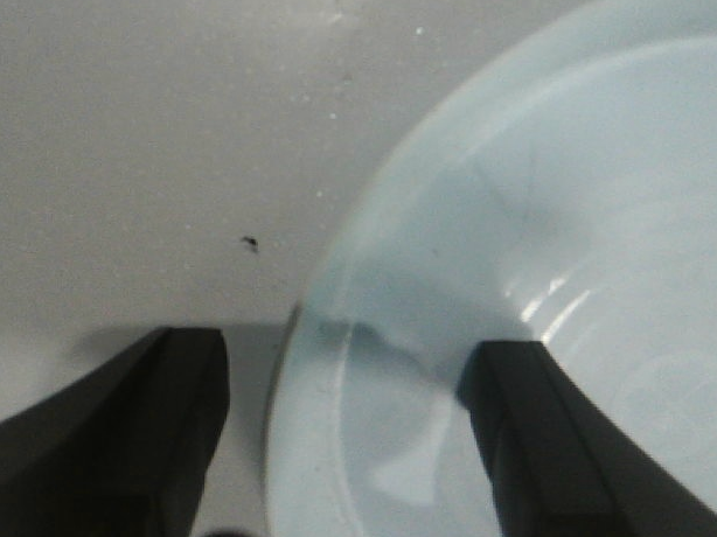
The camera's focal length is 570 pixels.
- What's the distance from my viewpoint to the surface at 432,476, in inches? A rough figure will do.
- 5 in
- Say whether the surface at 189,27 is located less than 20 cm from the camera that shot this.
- yes
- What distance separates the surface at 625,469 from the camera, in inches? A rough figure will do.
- 3 in
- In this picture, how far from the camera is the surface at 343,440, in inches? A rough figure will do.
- 5 in
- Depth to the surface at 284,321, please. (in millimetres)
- 122 mm
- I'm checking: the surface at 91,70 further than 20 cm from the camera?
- no
